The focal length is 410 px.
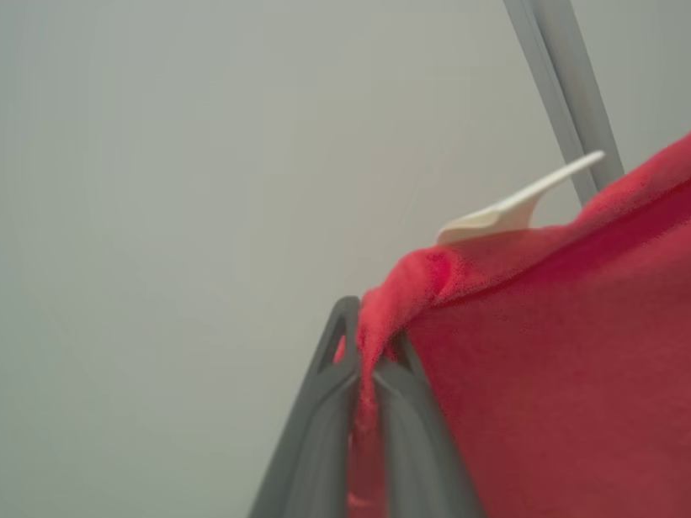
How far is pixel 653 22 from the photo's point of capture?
17.43 inches

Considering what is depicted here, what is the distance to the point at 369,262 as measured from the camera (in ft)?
1.462

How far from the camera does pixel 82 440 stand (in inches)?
17.09

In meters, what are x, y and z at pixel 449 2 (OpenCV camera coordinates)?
(0.101, -0.249, 0.390)

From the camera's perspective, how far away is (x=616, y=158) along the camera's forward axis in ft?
1.580

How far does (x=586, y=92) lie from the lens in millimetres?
452

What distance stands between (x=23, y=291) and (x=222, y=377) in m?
0.198

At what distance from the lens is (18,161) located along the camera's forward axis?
0.365 m

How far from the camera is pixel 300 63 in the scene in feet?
1.241

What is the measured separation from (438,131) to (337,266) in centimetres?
17.6

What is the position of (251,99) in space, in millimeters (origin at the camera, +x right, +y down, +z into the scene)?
(-84, -144, 378)

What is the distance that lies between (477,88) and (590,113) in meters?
0.153

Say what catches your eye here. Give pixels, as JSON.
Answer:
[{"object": "garment", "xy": [673, 379]}, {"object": "white tag", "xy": [515, 203]}]

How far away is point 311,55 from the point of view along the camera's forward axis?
1.240 feet

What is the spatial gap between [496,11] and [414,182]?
192 millimetres

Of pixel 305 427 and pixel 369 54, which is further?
pixel 369 54

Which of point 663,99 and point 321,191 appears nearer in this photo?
point 321,191

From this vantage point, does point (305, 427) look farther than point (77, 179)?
No
